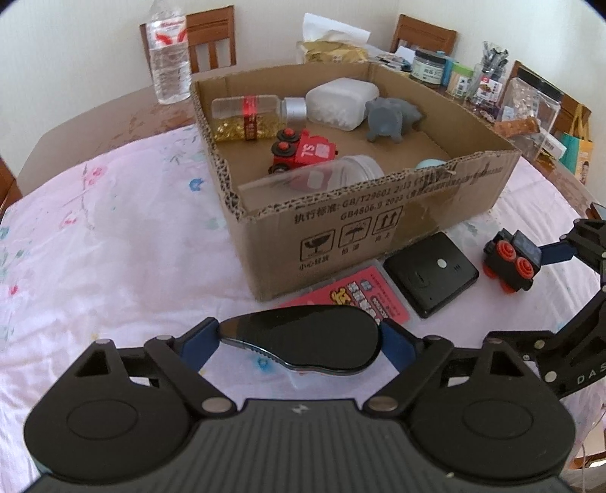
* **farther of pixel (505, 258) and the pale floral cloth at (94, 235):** The pale floral cloth at (94, 235)
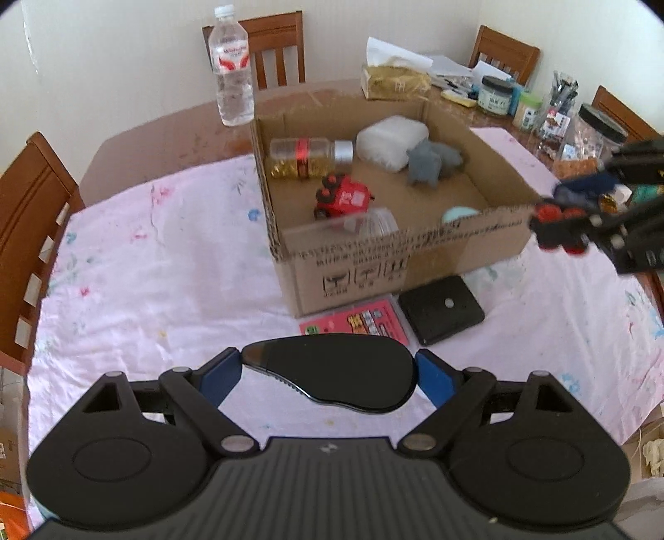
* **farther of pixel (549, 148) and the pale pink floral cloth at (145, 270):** Pixel (549, 148)
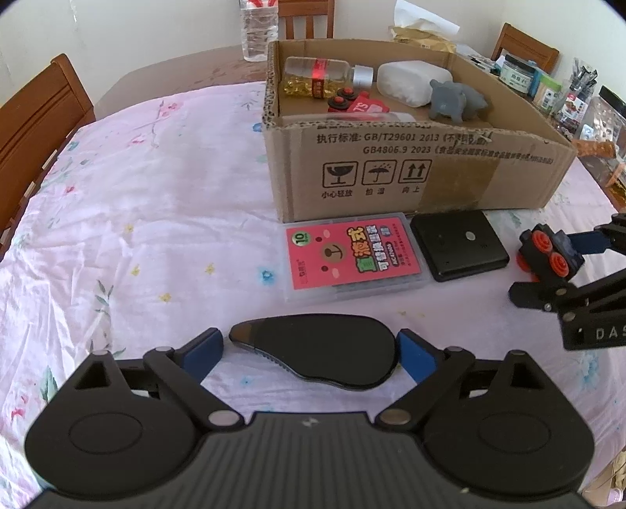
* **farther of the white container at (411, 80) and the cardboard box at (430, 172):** The white container
